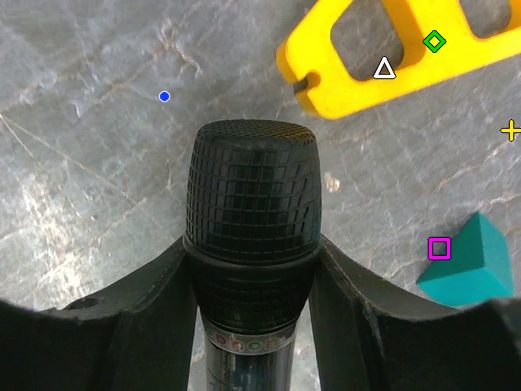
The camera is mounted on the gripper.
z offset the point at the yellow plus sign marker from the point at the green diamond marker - 3.4 centimeters
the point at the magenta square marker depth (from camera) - 17.9 centimeters
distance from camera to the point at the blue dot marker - 13.8 centimeters
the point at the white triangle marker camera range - 15.3 centimeters
